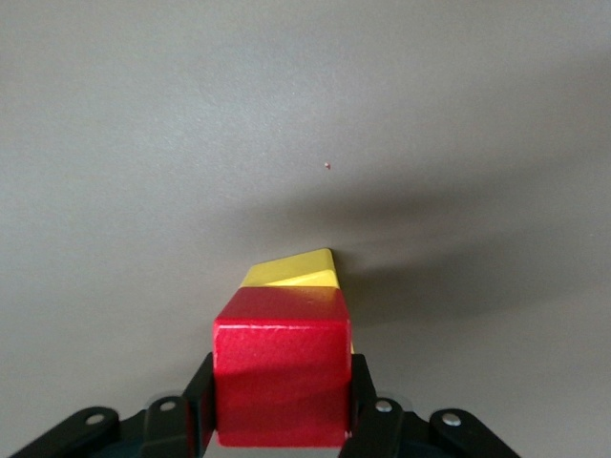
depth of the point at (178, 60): 0.204 meters
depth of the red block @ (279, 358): 0.133 meters
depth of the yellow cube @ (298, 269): 0.200 meters
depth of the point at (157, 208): 0.221 meters
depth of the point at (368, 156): 0.214 meters
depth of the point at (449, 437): 0.099 meters
